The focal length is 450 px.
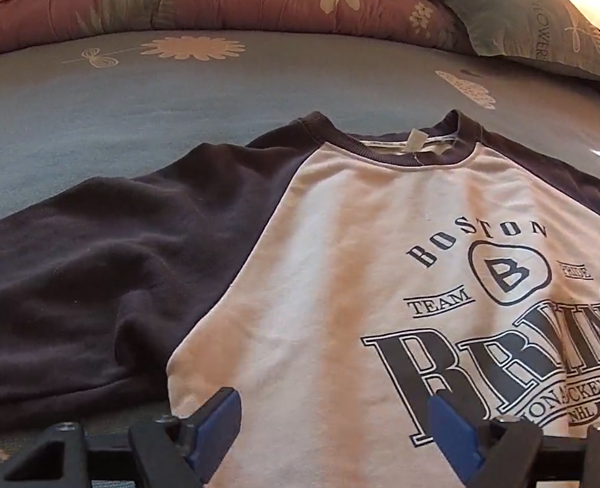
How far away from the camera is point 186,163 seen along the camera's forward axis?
1.024ft

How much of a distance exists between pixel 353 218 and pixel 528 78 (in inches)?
26.17

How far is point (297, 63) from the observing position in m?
0.562

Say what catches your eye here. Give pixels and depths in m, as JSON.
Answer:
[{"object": "blue patterned bedsheet", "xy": [40, 115], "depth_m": 0.381}, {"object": "sweatshirt", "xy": [352, 295], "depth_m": 0.237}]

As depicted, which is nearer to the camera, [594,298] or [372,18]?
[594,298]

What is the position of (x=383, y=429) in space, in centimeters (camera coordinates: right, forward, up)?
(3.5, 17.6, -7.8)

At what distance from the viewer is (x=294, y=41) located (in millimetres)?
668

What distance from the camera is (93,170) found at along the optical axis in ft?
1.008

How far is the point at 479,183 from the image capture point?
34.9 centimetres

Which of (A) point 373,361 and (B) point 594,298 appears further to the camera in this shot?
(B) point 594,298

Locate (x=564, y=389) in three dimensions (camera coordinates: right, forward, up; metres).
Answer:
(0.133, 0.188, -0.071)

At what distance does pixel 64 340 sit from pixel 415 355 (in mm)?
172

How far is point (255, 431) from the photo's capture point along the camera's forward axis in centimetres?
16.6

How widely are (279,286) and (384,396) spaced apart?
7.9 cm

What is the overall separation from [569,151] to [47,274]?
0.554m

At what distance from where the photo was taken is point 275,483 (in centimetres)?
15.0

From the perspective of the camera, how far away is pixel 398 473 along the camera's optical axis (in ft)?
0.527

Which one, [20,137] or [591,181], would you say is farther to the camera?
[591,181]
